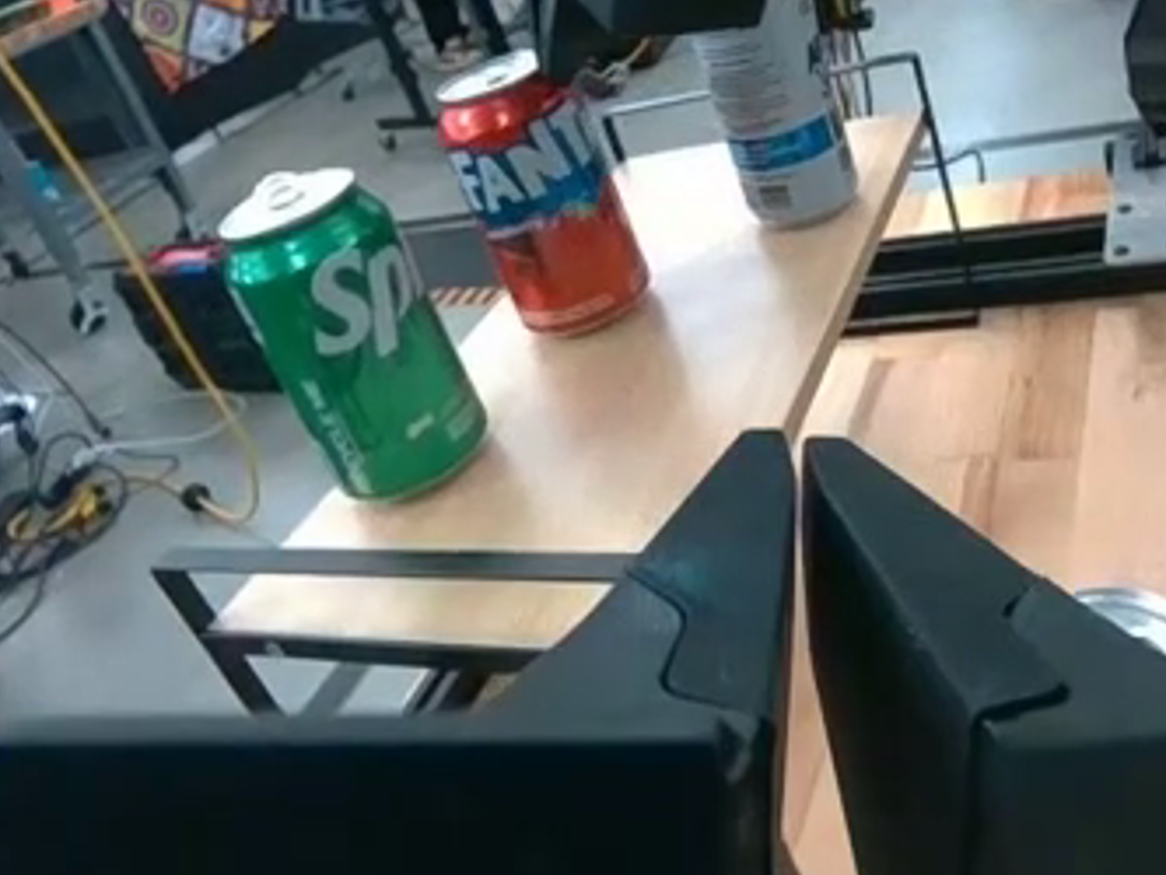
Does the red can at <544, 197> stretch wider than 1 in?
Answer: yep
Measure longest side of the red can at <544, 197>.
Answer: 5.0 in
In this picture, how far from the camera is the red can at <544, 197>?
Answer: 19.6 in
